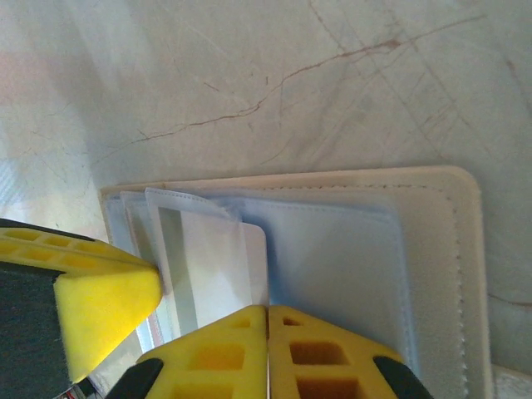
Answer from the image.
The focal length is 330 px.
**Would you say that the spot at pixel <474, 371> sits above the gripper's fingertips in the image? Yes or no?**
no

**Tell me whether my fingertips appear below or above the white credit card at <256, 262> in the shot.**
below

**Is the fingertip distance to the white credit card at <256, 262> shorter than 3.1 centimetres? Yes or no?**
yes

